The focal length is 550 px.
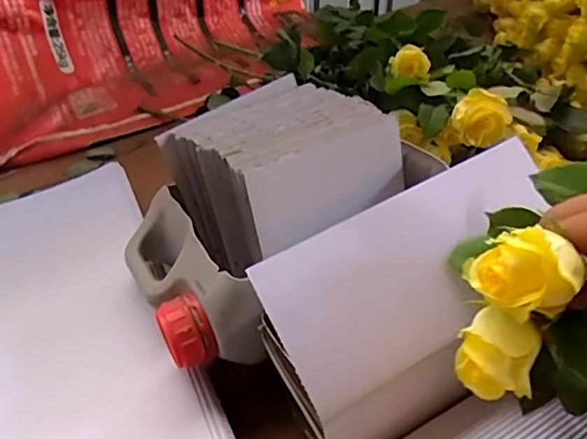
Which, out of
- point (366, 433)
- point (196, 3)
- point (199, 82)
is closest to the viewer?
point (366, 433)

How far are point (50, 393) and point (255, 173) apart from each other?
0.880ft

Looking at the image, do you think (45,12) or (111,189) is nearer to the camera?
(111,189)

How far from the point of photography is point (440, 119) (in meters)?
0.60

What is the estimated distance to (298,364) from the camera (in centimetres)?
28.5

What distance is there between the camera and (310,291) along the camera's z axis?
300 mm

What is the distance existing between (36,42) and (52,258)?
1.694 feet

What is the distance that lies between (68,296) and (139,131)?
335mm

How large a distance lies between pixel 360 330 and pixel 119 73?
31.92 inches

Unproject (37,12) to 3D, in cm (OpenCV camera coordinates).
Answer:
(-42.9, -34.7, 91.8)

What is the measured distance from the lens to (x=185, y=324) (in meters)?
0.42

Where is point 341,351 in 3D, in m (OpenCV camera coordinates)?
(0.025, 0.071, 0.292)

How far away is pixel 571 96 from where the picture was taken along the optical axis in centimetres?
72.9

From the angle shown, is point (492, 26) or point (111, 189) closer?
point (111, 189)

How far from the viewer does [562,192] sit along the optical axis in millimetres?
323

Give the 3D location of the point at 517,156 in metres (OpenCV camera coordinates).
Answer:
(0.149, -0.042, 0.363)

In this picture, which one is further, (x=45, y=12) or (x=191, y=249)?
(x=45, y=12)

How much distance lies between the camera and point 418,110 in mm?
617

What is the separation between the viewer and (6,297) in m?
0.54

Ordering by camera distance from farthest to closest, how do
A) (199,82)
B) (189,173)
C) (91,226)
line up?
(199,82) → (91,226) → (189,173)

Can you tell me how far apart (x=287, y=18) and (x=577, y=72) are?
0.58 metres

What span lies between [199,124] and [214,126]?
0.056 ft

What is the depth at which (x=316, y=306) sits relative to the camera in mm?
298
